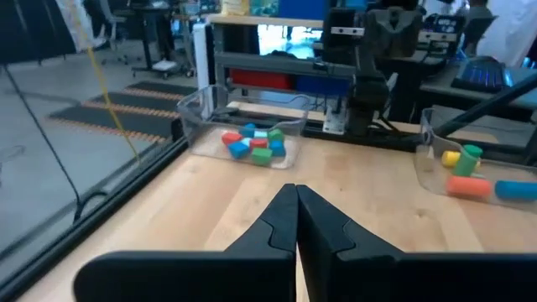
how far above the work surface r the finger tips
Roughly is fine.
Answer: 23cm
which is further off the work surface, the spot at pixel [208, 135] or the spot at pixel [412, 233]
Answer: the spot at pixel [208, 135]
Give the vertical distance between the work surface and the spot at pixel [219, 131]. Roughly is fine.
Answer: 6cm
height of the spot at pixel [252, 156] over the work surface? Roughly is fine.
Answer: 2cm
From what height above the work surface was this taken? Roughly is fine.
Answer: 30cm
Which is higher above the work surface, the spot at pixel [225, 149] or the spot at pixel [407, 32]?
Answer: the spot at pixel [407, 32]
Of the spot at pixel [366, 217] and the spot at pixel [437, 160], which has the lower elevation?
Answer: the spot at pixel [366, 217]
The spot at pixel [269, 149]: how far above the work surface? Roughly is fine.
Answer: 3cm
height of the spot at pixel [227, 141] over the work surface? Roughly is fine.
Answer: 4cm
